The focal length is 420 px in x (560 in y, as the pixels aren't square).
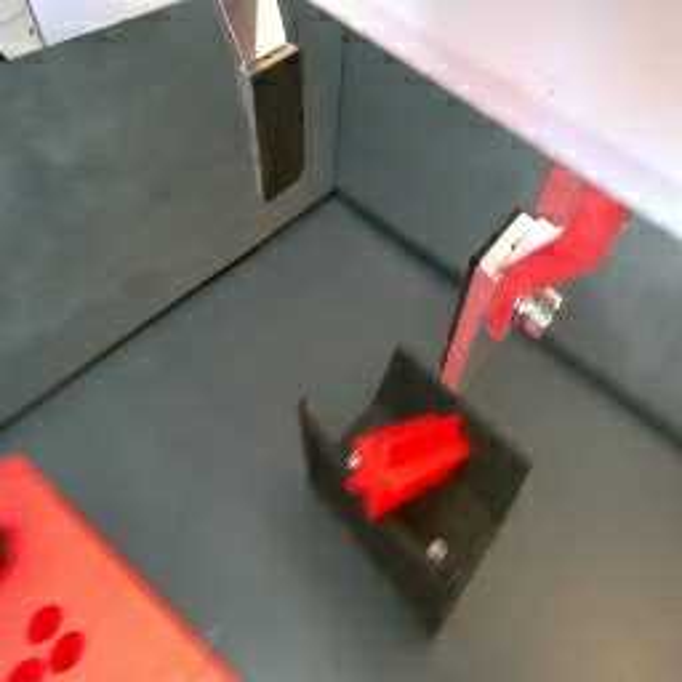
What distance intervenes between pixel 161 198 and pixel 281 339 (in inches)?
6.49

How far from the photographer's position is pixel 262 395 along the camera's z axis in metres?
0.37

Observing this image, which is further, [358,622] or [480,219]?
[480,219]

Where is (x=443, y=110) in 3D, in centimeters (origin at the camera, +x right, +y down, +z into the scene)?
(12.0, -19.0, 44.9)

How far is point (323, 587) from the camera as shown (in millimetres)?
280

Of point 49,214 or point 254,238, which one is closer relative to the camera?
point 49,214

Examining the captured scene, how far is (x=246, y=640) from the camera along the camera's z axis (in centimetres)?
26.5

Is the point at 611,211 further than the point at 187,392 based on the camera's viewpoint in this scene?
No

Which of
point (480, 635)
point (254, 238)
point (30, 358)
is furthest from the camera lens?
point (254, 238)

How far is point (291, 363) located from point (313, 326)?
4.0 centimetres

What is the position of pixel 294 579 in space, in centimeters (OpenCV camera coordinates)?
(-2.6, 12.1, 28.4)

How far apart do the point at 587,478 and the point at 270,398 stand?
0.26m

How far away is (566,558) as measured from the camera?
28.4cm

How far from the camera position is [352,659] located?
0.842 feet

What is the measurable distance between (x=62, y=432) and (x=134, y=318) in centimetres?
9.9

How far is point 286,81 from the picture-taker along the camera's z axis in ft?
0.42

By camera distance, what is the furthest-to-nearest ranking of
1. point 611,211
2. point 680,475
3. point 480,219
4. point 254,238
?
point 254,238, point 480,219, point 680,475, point 611,211

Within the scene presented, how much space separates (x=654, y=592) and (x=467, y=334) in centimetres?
26.4

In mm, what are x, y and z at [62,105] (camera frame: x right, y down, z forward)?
(-250, -166, 382)

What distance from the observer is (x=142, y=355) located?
0.40 meters

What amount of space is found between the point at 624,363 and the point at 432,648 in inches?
9.42

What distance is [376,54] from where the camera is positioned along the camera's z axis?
0.50 meters

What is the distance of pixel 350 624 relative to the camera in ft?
0.88
